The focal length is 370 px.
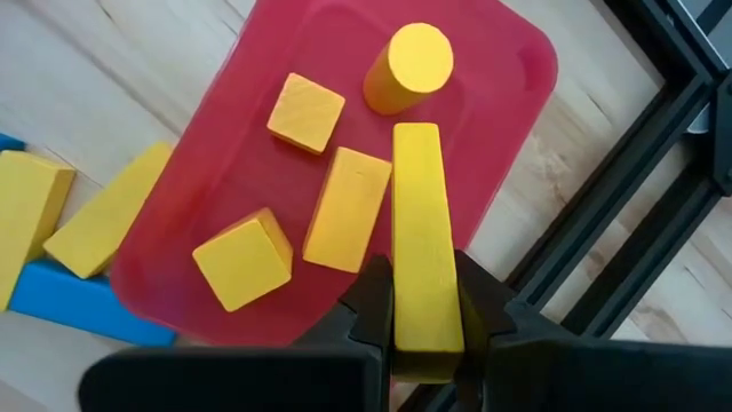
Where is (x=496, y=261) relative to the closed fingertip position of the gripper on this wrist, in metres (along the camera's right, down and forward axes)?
(0.072, 0.016, 0.136)

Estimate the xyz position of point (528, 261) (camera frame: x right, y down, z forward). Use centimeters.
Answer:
(10.2, 3.4, 24.1)

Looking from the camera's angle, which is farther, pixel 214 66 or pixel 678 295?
pixel 678 295

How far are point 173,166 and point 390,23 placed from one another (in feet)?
0.488

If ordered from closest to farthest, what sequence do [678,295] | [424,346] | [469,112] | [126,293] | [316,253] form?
[424,346] → [126,293] → [316,253] → [469,112] → [678,295]

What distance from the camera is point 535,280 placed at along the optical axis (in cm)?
22.7

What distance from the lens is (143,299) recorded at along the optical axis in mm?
148

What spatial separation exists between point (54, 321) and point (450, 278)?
0.205 metres

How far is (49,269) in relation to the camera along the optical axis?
0.182m

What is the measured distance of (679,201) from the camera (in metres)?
0.256

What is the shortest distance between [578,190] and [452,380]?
21.8 centimetres

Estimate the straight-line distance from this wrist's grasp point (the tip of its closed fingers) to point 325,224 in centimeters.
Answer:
8.1

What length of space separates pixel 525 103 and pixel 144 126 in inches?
7.72

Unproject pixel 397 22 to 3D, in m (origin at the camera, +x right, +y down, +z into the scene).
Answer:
(0.015, -0.110, 0.219)

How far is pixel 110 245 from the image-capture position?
18.4cm

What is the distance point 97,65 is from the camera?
190 millimetres

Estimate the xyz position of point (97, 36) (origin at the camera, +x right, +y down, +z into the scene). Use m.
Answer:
(-0.140, -0.089, 0.189)

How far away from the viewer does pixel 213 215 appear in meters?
0.205

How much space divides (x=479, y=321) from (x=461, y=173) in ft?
0.506

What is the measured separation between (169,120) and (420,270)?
0.175 metres

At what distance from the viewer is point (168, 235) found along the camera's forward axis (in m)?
0.179

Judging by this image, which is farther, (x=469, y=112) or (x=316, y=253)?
(x=469, y=112)

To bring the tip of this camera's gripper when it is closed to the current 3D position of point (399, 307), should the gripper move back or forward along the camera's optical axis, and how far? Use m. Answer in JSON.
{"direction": "back", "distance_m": 0.029}

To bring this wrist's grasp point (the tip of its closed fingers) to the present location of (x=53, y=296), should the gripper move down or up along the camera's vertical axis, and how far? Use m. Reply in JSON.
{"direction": "down", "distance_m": 0.025}

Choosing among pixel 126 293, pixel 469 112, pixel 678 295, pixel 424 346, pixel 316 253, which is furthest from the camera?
pixel 678 295

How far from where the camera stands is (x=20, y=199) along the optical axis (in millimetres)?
175

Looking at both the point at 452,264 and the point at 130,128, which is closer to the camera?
the point at 452,264
